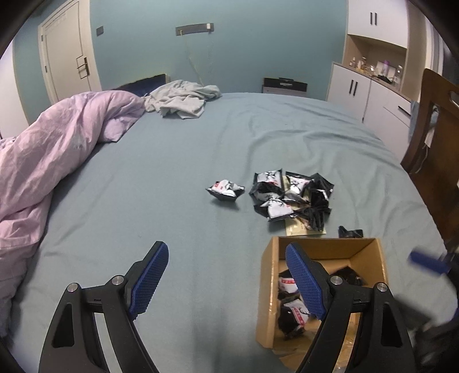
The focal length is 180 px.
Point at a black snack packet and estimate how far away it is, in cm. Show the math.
Pixel: (223, 190)
Endpoints: (221, 200), (228, 181)
Span in pixels = √((228 - 221)² + (200 - 181)²) = 20 px
Real span ≈ 3.7 cm
Depth = focal length · real span / span in pixels = 180 · 3.7 / 20 = 33.3 cm
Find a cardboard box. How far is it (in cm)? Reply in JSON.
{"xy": [362, 254], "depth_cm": 21.5}
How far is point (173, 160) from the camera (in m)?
0.425
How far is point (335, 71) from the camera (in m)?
1.231
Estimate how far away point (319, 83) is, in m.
1.391
